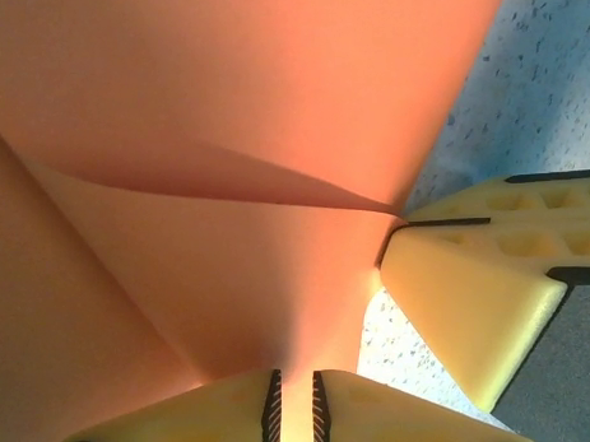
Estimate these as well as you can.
[request] Camera-to-paper at x=227, y=71 range?
[reply] 2.8 in
[request] Find the distance between the spot at pixel x=337, y=340 and the camera.
[reply] 4.9 in
[request] If I'm looking through this camera, how far away is the spot at pixel x=418, y=391?
[reply] 7.6 in
[request] does the spot at pixel x=306, y=192 exceed 2 in in distance from the camera
[reply] yes
[request] how far away is the spot at pixel x=50, y=121 from the camera in this shot
[reply] 2.2 in
[request] What's the length of the vector from the paper at x=227, y=71 to the spot at pixel x=337, y=340?
[reply] 3.0 in
[request] Report the depth value at the spot at pixel x=98, y=218.
[reply] 2.6 in
